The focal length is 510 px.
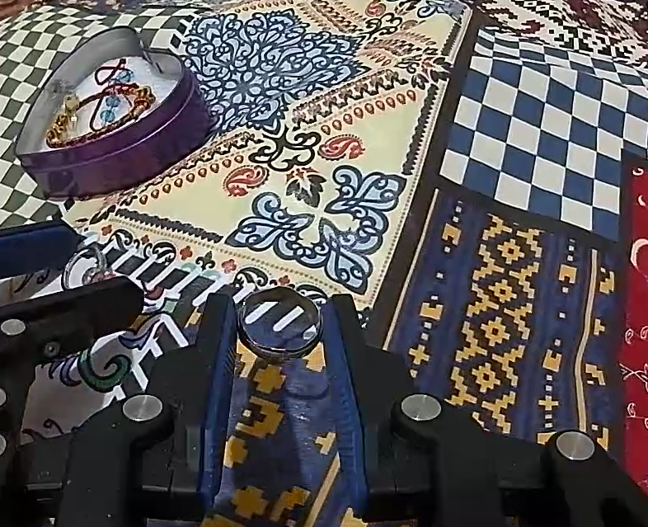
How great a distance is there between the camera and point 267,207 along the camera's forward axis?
18.5 cm

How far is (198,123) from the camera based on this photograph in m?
0.233

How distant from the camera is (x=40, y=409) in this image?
0.142m

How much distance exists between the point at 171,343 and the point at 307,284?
4.8cm

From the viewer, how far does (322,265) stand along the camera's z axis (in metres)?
0.173

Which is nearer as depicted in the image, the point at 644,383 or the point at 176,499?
the point at 176,499

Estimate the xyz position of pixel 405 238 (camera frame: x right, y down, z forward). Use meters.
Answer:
(0.029, -0.008, 0.181)

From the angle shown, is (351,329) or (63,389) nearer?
(351,329)

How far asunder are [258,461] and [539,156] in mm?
164

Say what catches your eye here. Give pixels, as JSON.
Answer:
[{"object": "silver ring", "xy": [278, 323]}]

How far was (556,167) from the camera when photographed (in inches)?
7.92

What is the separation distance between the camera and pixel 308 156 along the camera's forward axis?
0.195 metres

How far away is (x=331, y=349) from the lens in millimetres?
106

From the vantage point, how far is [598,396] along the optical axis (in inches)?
5.96

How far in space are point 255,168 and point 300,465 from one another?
11.2 cm

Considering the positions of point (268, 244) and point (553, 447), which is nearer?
point (553, 447)

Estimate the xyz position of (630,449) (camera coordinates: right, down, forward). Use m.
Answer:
(0.099, 0.063, 0.136)

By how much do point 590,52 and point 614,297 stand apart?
17.6 cm
